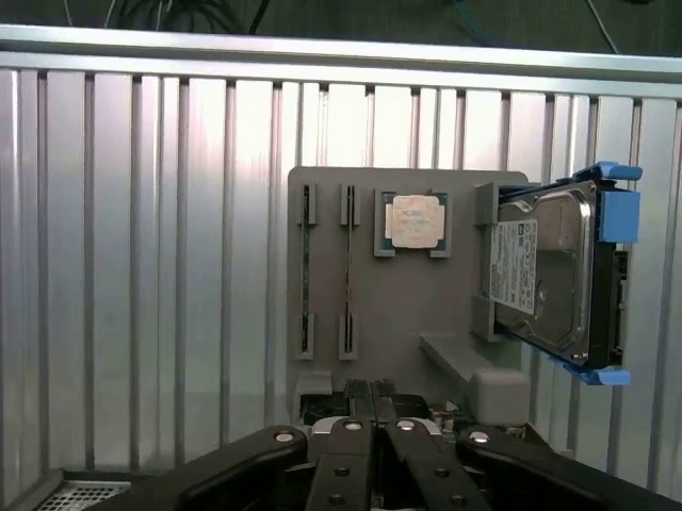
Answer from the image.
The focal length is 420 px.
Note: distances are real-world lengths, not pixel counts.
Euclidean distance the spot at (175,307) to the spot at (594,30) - 142.6 cm.
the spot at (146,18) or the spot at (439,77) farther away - The spot at (146,18).
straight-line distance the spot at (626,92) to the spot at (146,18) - 122.3 cm.
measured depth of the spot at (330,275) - 35.7 cm.
